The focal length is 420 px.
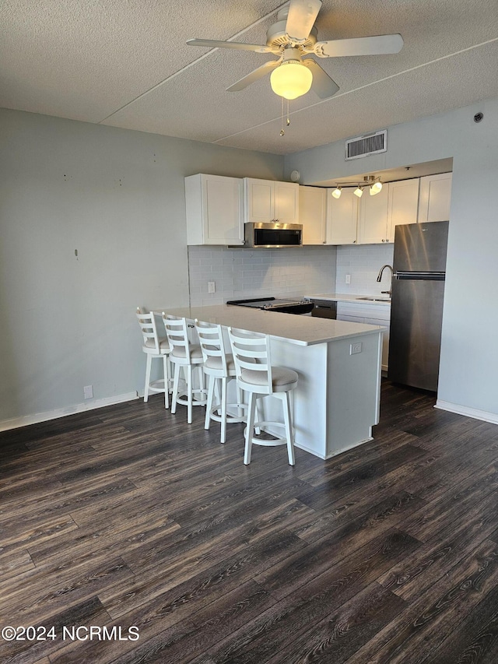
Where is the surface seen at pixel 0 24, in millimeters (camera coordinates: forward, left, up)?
(2211, 1310, 1619)

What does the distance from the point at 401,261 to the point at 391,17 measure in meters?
2.58

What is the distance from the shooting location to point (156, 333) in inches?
165

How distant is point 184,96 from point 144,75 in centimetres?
46

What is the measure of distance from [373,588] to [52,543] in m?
1.66

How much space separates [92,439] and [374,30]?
11.6ft

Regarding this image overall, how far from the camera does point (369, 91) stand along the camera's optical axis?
10.8 feet

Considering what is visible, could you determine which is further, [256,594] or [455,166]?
[455,166]

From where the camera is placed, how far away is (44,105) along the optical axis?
346 centimetres

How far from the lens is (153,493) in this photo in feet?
8.90

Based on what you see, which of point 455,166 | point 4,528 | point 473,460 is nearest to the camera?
point 4,528

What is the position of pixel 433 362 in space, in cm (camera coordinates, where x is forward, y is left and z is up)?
(435, -191, -31)

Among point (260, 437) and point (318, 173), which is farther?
point (318, 173)

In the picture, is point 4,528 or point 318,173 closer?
point 4,528

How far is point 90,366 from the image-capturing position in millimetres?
4188

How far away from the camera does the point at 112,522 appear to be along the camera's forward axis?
7.97ft

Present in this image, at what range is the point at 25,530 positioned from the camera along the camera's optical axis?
7.80ft

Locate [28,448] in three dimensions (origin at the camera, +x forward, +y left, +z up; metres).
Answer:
(3.38, 1.78, -0.94)

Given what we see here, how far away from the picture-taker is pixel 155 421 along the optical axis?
3.90 meters

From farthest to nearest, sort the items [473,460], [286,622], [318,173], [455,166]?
[318,173] → [455,166] → [473,460] → [286,622]

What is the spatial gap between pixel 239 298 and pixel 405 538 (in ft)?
11.6

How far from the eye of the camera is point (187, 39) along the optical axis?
96.2 inches

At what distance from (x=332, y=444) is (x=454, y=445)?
999 mm
